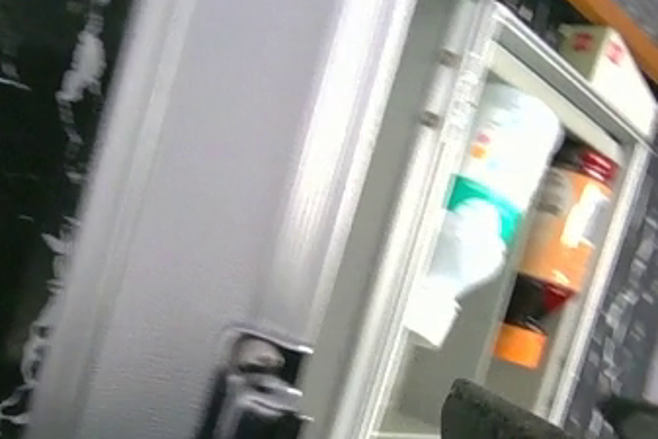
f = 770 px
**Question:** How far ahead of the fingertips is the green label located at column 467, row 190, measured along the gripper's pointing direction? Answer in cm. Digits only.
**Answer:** 12.7

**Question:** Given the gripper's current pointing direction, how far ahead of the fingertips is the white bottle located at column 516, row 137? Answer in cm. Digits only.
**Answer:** 14.7

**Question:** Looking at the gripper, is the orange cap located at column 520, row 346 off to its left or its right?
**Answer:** right

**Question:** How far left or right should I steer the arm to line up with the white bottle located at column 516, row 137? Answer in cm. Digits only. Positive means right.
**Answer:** 11.1

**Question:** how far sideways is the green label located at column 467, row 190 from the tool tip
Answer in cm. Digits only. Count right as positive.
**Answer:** 9.1

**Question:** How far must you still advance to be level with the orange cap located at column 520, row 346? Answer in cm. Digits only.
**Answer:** 12.2

